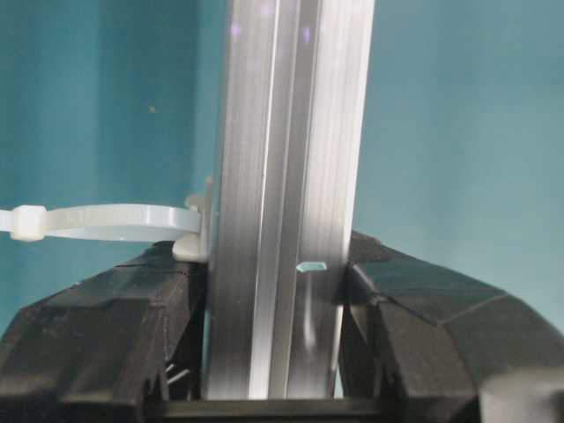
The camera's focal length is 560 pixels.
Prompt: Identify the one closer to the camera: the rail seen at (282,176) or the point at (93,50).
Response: The rail seen at (282,176) is the nearer one.

